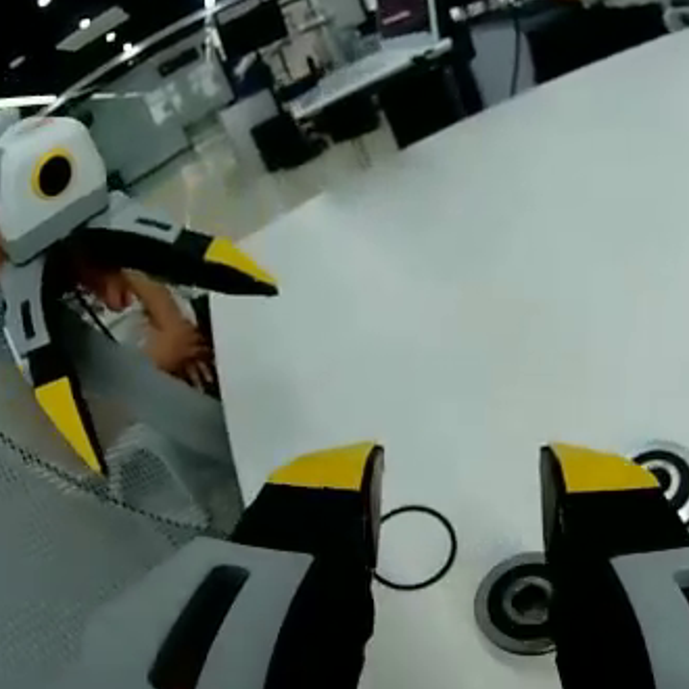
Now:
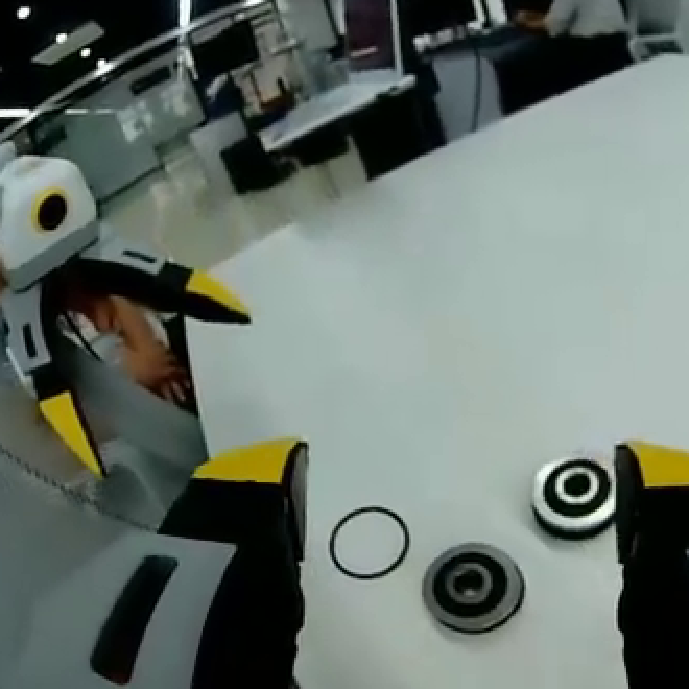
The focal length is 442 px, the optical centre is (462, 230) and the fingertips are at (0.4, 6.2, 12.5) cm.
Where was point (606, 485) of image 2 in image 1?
[686, 480]
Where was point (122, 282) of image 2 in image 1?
[135, 254]
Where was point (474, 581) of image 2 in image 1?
[536, 598]
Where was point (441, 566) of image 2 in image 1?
[497, 579]
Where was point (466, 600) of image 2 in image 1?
[526, 619]
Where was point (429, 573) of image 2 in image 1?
[482, 586]
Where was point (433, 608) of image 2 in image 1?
[485, 627]
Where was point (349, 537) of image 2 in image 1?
[387, 541]
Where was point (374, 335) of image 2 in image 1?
[411, 307]
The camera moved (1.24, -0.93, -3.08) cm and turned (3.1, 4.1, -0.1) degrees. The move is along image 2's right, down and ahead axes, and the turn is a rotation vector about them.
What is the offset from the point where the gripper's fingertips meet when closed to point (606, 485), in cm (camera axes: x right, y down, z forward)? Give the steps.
Same point in image 1: (686, 480)
Lens distortion: too large to triangulate
Estimated depth ~ 16.5 cm
Right of the camera ~ 6.4 cm
Down from the camera ~ 11.3 cm
From the fingertips = (right, down, depth) - fingertips = (6.4, 11.3, 16.5) - (0.4, 6.2, 12.5) = (6.0, 5.1, 4.0) cm
Between the fingers? no
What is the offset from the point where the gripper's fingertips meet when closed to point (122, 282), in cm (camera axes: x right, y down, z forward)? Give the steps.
Same point in image 1: (135, 254)
Lens distortion: too large to triangulate
Estimated depth ~ 22.3 cm
Right of the camera ~ -22.0 cm
Down from the camera ~ 3.4 cm
From the fingertips = (right, down, depth) - fingertips = (-22.0, 3.4, 22.3) - (0.4, 6.2, 12.5) = (-22.4, -2.8, 9.8) cm
Between the fingers? no
